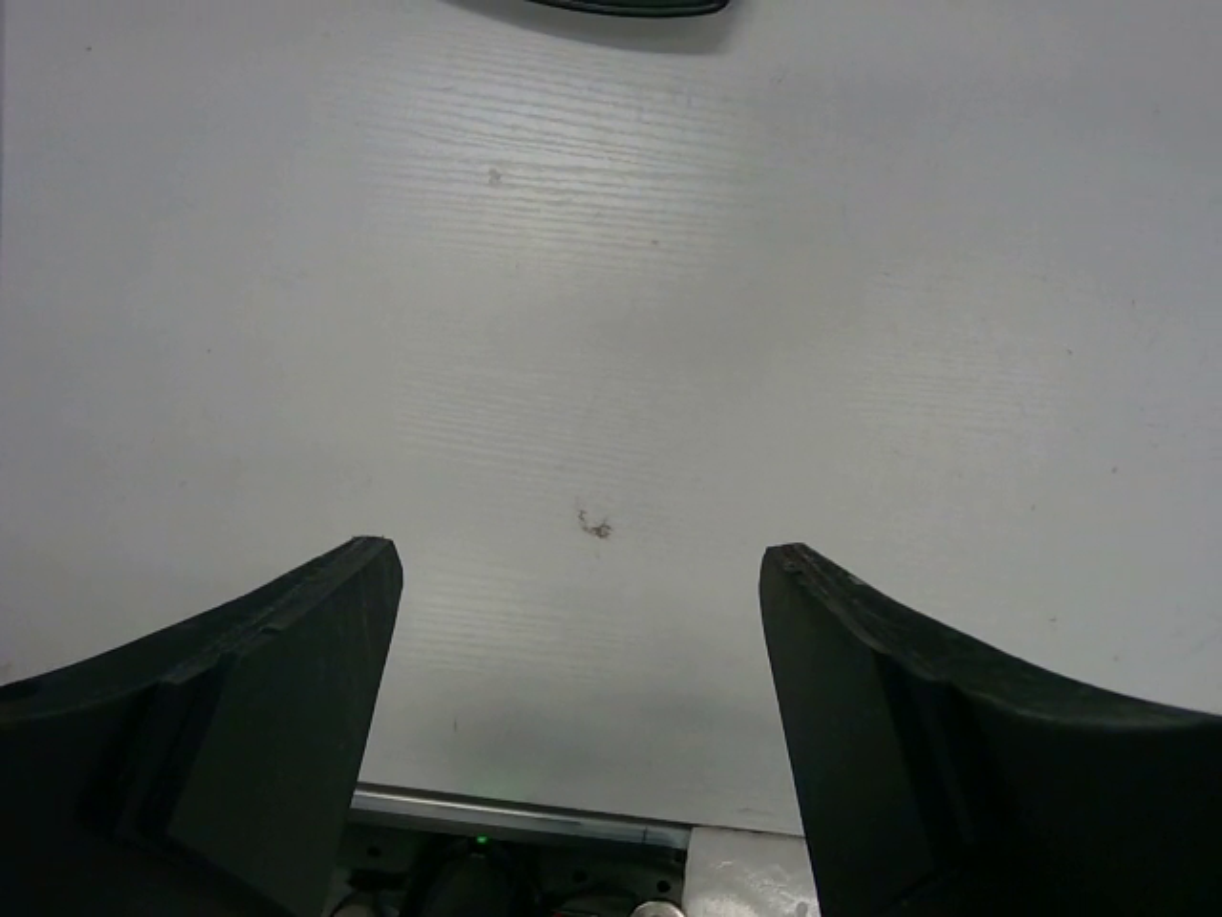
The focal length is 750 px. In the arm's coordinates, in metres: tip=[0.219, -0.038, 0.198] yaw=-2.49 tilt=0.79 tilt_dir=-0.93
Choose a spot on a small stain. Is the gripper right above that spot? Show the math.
Small stain: pixel (600, 530)
Spot straight below the gripper: (589, 470)
Offset right in the image ≈ 0.005 m
Offset up in the image ≈ -0.026 m
Image right, in the arm's axes = (cos(yaw), sin(yaw)) = (cos(-2.49), sin(-2.49)) = (-0.795, -0.606)
Image up, in the arm's axes = (-sin(yaw), cos(yaw)) = (0.606, -0.795)
Move = offset right · image right + offset up · image up = 0.005 · (-0.795, -0.606) + (-0.026) · (0.606, -0.795) = (-0.020, 0.018) m
Goal = tip + move = (0.219, -0.038) + (-0.020, 0.018) = (0.199, -0.020) m
Length of the move = √((-0.020)² + 0.018²) = 0.027 m
Lined up (within 0.02 m)? 0.027 ≥ 0.02, so no
